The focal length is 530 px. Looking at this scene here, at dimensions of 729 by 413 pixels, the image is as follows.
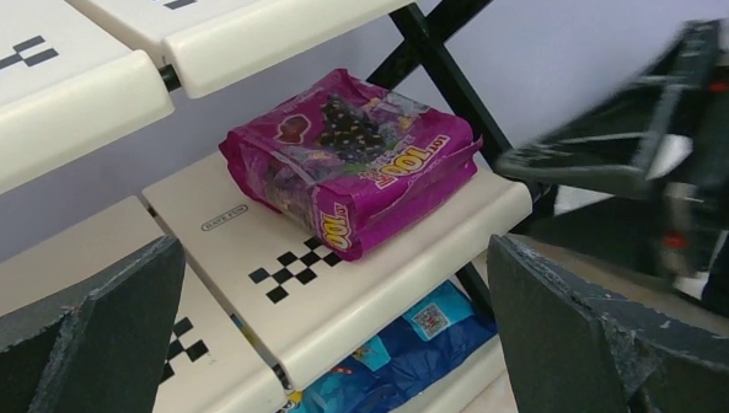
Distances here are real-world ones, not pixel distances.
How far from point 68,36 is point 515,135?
24.99 inches

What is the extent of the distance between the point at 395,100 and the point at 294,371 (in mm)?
234

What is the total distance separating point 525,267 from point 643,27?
0.716 m

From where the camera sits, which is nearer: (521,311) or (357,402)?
(521,311)

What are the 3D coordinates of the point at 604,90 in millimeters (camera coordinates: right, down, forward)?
(334, -163, 753)

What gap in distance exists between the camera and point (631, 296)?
59.9cm

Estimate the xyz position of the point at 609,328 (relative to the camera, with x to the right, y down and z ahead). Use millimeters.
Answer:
(39, 20, 89)

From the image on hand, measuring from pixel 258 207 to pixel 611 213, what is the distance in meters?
0.263

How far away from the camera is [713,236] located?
0.277m

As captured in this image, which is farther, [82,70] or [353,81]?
[353,81]

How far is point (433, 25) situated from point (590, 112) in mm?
174

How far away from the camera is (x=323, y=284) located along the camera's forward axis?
367mm

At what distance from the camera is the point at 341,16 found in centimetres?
22.3

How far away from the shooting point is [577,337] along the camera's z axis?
99mm

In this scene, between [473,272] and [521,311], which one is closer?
[521,311]

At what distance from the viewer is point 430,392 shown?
1.698ft

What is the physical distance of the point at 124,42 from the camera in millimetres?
223

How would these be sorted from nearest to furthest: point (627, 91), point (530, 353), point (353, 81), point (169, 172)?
1. point (530, 353)
2. point (627, 91)
3. point (353, 81)
4. point (169, 172)

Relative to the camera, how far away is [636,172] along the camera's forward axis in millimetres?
247

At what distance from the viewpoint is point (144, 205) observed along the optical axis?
46.5cm

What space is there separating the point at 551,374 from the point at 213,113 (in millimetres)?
539

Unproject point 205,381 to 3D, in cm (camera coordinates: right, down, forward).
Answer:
(-9.6, 10.5, 31.7)

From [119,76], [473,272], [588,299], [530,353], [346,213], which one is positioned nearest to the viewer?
[588,299]
